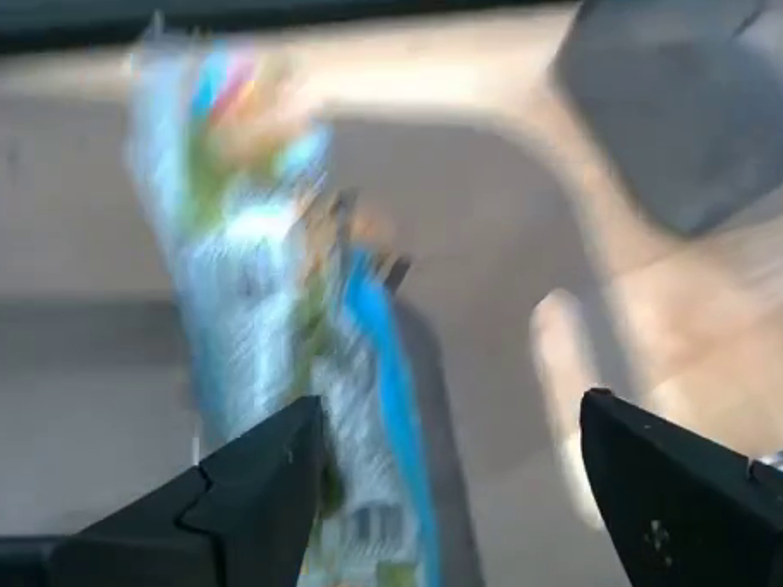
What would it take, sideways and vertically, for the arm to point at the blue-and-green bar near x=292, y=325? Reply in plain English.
To face the blue-and-green bar near x=292, y=325 head-on, the hand should translate 3 centimetres left and 1 centimetre up.
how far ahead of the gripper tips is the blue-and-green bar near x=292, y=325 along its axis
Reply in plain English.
Moving straight along its axis, the tool tip reaches the level of the blue-and-green bar near x=292, y=325 after 2 centimetres.
